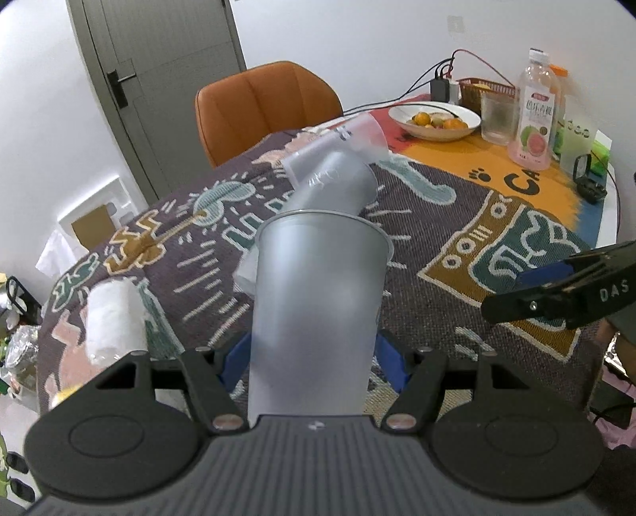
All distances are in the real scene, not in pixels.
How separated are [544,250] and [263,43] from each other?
162.1 cm

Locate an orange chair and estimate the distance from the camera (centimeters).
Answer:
[266, 106], 81.4 centimeters

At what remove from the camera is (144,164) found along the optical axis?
141.4 cm

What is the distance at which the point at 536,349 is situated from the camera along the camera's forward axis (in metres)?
0.20

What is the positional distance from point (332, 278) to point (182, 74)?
5.763 ft

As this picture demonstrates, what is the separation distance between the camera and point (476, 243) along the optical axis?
0.30 m

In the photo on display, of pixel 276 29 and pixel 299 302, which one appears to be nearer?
pixel 299 302

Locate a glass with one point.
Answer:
[496,118]

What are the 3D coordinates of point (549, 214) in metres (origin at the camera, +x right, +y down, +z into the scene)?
(0.342, -0.074, 0.329)

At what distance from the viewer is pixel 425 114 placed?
53.1 centimetres

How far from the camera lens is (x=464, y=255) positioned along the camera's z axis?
0.954 feet

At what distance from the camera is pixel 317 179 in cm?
31.1

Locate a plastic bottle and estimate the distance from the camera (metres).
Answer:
(534,118), 0.349 metres

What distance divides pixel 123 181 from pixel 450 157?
5.369 feet

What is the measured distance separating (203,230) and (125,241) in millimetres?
165

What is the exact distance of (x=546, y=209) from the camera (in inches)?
13.32

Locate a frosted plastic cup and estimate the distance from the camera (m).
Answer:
(318, 301), 0.124 m

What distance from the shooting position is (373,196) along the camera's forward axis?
13.43 inches

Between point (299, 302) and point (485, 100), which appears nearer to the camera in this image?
point (299, 302)

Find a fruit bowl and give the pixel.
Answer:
(435,120)

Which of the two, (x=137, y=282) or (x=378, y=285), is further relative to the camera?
(x=137, y=282)

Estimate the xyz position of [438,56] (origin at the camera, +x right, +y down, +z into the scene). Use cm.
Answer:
(39.2, -66.5, 70.7)
